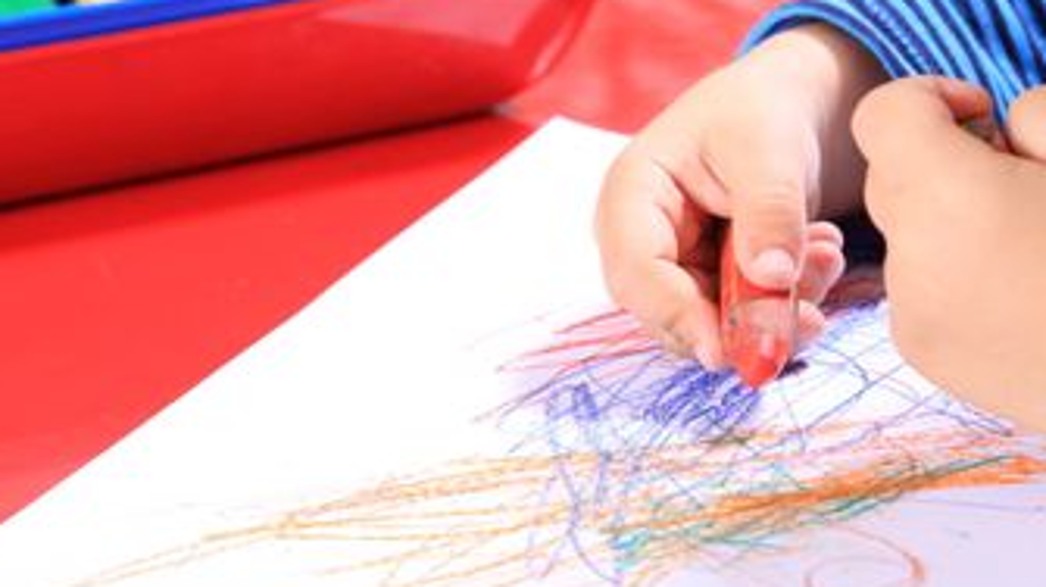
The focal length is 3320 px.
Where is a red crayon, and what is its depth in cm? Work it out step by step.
Location: (754, 320)
Opposite edges: (725, 226), (772, 379)
Size in the image = √((772 − 725)² + (379 − 226)²) = 160 px
True size ≈ 3.0 cm
Distance from the camera = focal length × true size / size in the image = 3320 × 3.0 / 160 = 62.2 cm
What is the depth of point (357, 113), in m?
0.747
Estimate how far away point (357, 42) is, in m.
0.733
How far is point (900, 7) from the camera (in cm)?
72.2
